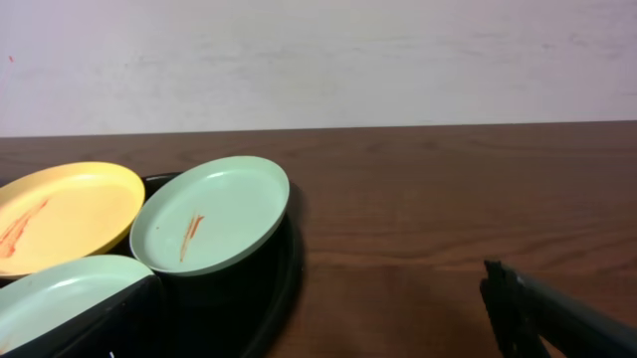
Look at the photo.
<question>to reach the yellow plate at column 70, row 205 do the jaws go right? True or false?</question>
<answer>false</answer>
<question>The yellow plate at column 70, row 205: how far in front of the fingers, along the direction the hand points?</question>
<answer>28.4 centimeters</answer>
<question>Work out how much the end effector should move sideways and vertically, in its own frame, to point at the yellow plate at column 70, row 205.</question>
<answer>left by 31.6 centimeters, down by 13.1 centimeters</answer>
